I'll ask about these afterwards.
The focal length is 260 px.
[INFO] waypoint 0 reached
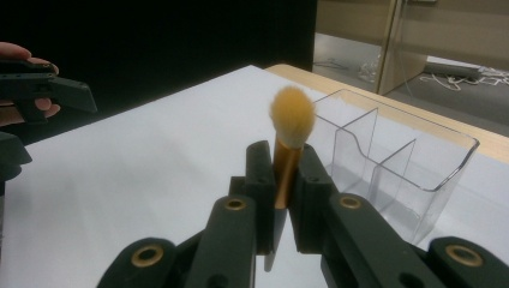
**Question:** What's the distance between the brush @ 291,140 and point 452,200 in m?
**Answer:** 0.29

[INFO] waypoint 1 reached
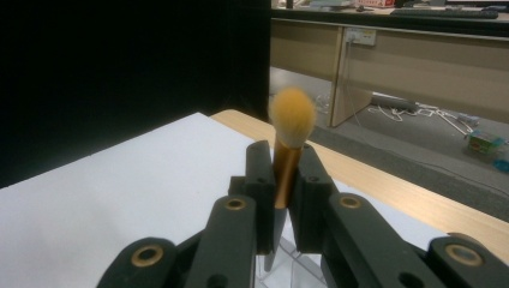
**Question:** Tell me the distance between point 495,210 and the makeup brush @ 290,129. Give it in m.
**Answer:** 1.74

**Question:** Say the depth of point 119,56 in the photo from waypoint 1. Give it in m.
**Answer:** 0.88

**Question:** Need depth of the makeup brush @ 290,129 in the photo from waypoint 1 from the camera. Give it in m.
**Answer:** 0.08

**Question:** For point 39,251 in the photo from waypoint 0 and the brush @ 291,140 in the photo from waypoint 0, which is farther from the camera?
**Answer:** point 39,251 in the photo from waypoint 0

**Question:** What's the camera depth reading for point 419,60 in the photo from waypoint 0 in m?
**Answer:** 1.99

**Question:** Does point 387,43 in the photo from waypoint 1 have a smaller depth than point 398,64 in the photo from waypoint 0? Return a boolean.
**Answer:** true

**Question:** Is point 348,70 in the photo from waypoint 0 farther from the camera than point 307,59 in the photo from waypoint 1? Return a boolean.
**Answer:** true

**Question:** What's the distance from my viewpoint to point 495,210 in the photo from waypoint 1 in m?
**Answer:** 1.29

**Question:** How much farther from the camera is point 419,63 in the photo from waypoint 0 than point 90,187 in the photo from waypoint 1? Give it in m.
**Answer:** 1.59

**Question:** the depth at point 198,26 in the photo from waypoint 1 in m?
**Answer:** 1.10

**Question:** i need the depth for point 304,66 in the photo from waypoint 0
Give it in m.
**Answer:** 1.55

